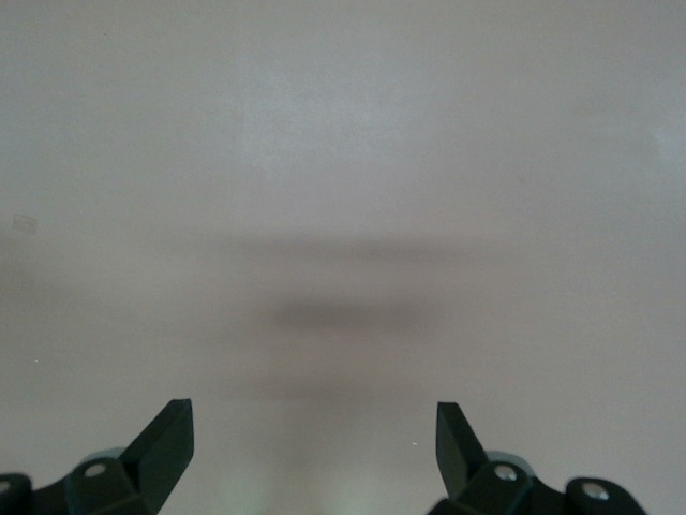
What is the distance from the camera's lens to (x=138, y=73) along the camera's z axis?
1.660 ft

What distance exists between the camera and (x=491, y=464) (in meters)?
0.110

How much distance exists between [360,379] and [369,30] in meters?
0.462

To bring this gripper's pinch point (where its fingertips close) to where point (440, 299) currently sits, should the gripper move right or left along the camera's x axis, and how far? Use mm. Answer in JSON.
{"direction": "right", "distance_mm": 142}

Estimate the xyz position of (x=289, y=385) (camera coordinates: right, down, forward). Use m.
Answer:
(-0.080, 0.181, 0.594)

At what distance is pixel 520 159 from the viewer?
544 mm

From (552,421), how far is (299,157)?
0.535 metres

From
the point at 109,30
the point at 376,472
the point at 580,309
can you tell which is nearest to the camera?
the point at 109,30

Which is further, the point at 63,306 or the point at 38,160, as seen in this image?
the point at 63,306

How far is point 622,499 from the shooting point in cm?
9.3

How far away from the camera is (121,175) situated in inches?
20.82

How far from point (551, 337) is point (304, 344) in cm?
35.4

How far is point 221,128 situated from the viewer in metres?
0.522

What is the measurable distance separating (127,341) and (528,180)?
59.0cm

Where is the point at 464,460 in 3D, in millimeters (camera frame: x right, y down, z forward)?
(33, 56, 114)

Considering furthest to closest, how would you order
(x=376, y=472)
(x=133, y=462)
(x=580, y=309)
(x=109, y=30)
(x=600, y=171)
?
(x=376, y=472)
(x=580, y=309)
(x=600, y=171)
(x=109, y=30)
(x=133, y=462)

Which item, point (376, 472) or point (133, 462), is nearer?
point (133, 462)

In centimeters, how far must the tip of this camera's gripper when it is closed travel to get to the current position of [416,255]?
41.9

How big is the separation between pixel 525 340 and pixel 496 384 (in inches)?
3.05

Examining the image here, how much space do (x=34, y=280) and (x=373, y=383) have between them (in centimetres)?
48.3

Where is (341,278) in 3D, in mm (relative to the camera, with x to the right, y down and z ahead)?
(-6, 26, 566)

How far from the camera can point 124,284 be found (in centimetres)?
55.6

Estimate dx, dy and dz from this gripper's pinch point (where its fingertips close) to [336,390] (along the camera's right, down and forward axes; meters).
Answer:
(-0.003, 0.129, 0.434)

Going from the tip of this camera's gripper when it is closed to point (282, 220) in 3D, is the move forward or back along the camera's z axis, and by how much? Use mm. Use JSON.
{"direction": "forward", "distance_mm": 384}

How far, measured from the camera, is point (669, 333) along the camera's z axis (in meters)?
0.600

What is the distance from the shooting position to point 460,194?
550 mm

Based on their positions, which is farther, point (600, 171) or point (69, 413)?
point (69, 413)
